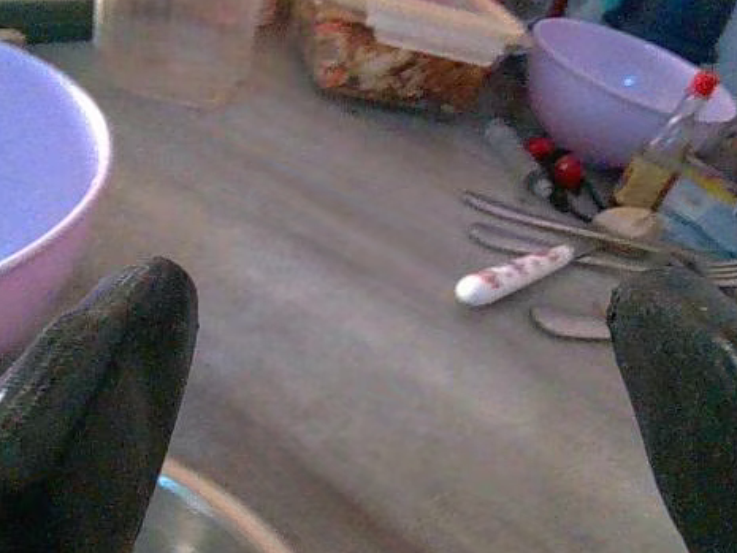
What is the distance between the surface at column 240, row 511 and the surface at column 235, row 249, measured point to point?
That's roughly 13.3 centimetres.
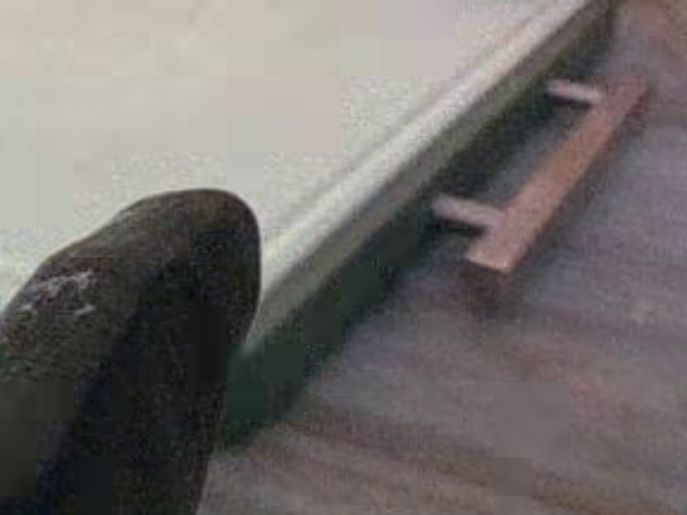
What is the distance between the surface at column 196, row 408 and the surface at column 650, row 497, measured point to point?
That's roughly 13.3 centimetres.
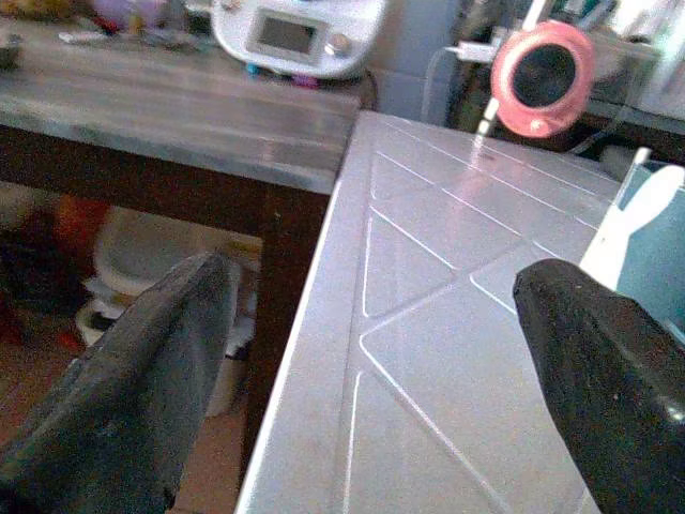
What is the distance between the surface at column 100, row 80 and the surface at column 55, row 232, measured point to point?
That's roughly 64.8 centimetres.
